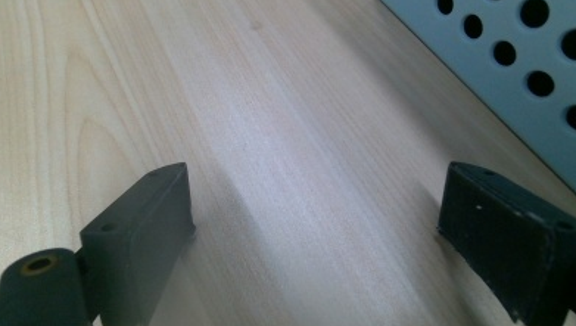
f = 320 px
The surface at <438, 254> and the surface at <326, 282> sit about 3.5 centimetres from each other.
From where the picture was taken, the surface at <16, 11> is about 15.7 centimetres away.
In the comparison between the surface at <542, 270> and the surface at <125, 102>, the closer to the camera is the surface at <542, 270>.
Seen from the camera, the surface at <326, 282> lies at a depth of 9.4 centimetres.
